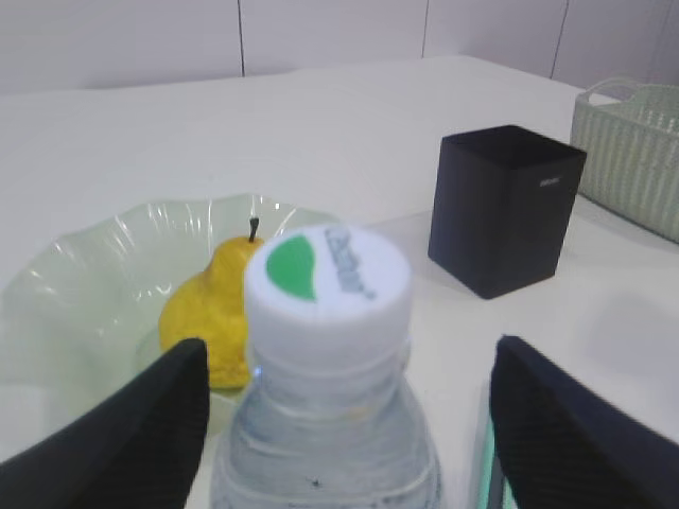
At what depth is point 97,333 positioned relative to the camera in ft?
1.062

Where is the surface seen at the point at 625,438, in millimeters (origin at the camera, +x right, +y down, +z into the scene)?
(42, 30, 78)

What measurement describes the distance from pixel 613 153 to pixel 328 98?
1.506ft

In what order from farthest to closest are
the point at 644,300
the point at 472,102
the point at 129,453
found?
the point at 472,102, the point at 644,300, the point at 129,453

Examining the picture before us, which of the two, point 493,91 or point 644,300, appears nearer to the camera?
point 644,300

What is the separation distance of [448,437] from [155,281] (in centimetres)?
22.2

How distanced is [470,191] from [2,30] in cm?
76.3

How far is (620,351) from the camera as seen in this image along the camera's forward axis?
328 millimetres

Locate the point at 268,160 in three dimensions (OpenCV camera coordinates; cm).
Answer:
(-8.3, -8.9, 60.7)

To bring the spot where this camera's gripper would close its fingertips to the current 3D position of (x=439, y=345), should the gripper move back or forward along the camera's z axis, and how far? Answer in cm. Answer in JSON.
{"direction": "forward", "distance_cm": 20.8}

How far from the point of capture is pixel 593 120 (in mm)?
505

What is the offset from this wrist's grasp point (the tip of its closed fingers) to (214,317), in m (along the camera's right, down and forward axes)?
(-0.070, 0.012, 0.160)

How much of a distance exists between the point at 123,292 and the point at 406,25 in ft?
2.927

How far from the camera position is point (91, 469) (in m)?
0.070

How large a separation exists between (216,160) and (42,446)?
0.557 metres

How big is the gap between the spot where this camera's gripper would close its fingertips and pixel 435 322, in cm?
23.6

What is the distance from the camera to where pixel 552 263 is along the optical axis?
1.316ft

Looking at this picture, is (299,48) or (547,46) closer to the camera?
(299,48)

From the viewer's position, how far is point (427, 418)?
27.8 cm

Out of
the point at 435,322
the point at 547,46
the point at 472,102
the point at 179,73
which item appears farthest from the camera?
the point at 547,46

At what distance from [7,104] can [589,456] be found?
909mm

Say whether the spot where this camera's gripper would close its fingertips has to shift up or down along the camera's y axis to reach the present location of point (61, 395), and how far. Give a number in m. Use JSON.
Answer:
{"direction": "down", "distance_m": 0.050}

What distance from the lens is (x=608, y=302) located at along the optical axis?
0.372 metres

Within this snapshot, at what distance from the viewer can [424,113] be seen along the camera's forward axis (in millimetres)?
770

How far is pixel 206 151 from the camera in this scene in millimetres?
638

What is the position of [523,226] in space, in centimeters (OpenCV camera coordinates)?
(12.8, -0.8, 36.7)
